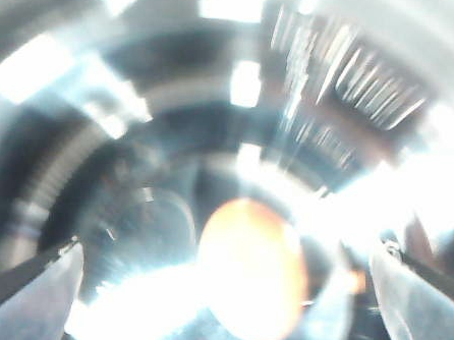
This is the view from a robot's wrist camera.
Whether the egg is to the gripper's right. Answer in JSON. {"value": true}
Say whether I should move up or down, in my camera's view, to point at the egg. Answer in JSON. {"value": "down"}
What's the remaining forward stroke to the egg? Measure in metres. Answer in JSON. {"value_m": 0.082}
